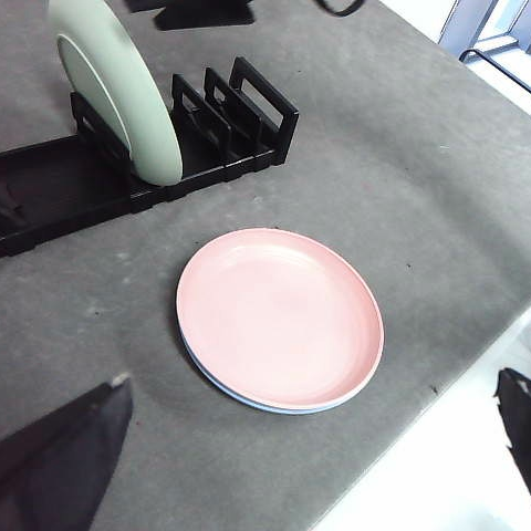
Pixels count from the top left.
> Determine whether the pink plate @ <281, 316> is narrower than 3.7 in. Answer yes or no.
No.
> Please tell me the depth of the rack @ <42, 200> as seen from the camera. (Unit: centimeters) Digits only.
50.2
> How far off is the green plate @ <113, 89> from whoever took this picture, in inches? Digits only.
16.2
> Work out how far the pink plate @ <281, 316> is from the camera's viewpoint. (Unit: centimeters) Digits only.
49.7
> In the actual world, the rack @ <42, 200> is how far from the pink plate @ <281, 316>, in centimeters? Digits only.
26.4
